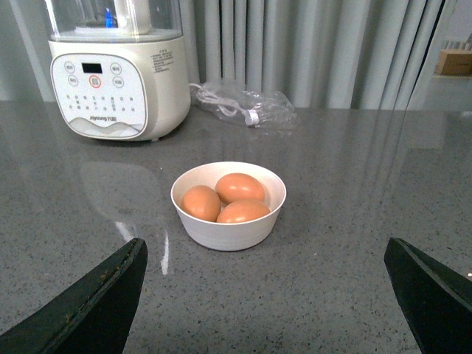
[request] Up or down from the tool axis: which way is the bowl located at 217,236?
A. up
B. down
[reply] B
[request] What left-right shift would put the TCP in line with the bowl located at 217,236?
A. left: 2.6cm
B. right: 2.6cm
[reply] A
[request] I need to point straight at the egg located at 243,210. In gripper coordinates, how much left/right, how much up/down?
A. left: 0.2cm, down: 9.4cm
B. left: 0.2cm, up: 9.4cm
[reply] A
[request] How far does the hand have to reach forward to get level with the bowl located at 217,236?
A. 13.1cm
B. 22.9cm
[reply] A
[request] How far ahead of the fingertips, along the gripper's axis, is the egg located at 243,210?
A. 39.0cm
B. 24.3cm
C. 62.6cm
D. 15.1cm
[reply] D
